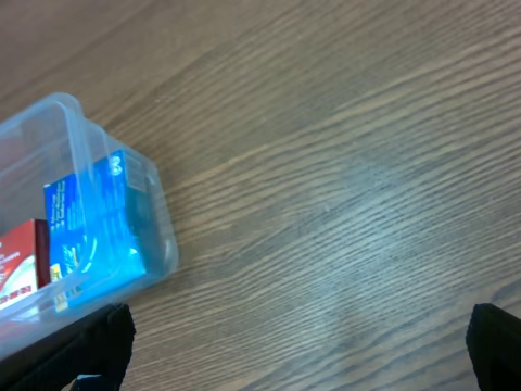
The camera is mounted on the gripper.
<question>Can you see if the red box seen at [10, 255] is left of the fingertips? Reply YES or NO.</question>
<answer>YES</answer>
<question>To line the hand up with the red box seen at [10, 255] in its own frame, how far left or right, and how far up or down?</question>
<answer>243 millimeters left, 99 millimeters down</answer>
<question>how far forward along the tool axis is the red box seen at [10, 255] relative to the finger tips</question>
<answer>174 millimeters</answer>
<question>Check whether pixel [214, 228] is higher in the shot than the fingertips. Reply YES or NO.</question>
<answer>YES</answer>
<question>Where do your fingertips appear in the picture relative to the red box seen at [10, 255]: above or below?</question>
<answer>below</answer>
